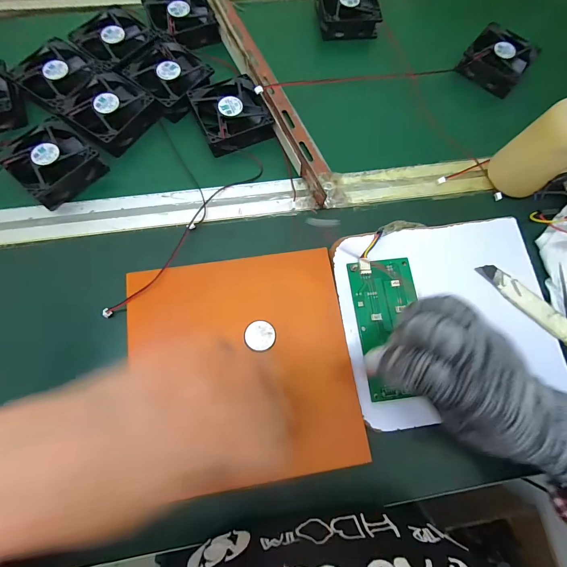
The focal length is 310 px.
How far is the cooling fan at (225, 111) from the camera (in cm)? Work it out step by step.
Edges: (199, 126), (265, 102)
Actual span ≈ 8.3 cm
Span in pixels = √((265 - 199)² + (126 - 102)²) = 70 px
Distance = focal length · actual span / span in pixels = 310 · 8.3 / 70 = 36.8 cm
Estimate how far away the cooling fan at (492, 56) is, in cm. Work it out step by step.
Edges: (515, 33), (479, 86)
Actual span ≈ 8.8 cm
Span in pixels = √((515 - 479)² + (86 - 33)²) = 64 px
Distance = focal length · actual span / span in pixels = 310 · 8.8 / 64 = 42.6 cm
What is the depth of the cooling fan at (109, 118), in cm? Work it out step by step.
Edges: (136, 85), (83, 137)
Actual span ≈ 8.8 cm
Span in pixels = √((136 - 83)² + (137 - 85)²) = 74 px
Distance = focal length · actual span / span in pixels = 310 · 8.8 / 74 = 36.9 cm
